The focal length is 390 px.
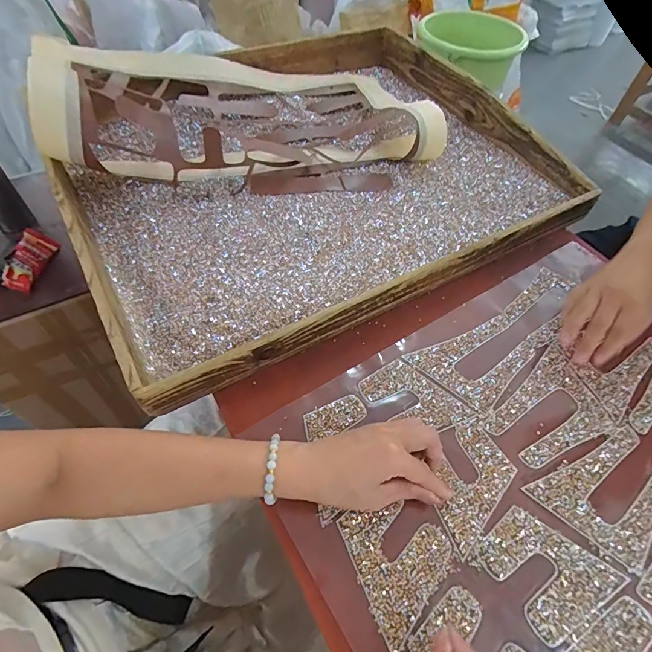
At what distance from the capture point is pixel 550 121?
2250 millimetres

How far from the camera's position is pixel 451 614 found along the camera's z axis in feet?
1.081

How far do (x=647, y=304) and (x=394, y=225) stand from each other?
1.054 ft

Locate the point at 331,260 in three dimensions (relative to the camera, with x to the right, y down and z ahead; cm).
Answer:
(0.8, -9.0, 54.3)

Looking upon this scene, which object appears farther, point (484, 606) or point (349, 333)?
point (349, 333)

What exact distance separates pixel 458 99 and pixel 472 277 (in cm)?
40.9

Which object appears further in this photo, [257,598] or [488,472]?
[257,598]

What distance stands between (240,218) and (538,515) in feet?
1.705

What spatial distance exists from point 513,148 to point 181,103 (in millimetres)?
584

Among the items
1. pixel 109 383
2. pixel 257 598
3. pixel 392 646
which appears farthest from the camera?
pixel 109 383

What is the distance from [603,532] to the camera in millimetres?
367

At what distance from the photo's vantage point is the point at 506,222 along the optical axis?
1.948 ft

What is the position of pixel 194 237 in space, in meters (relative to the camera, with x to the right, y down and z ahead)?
(-0.184, -0.124, 0.556)

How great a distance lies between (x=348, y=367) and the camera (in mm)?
466

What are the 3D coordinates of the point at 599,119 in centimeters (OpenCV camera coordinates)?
(151.9, -114.8, 217.2)

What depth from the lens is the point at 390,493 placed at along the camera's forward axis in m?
0.356

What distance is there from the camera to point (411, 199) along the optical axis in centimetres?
61.7

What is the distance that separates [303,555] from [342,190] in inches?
19.84

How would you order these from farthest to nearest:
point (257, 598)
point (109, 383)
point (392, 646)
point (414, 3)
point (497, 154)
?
1. point (414, 3)
2. point (109, 383)
3. point (497, 154)
4. point (257, 598)
5. point (392, 646)

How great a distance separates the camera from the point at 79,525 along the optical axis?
1.353 feet

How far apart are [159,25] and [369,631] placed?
206.6 cm

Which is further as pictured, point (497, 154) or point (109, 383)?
point (109, 383)

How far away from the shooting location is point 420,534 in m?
0.365
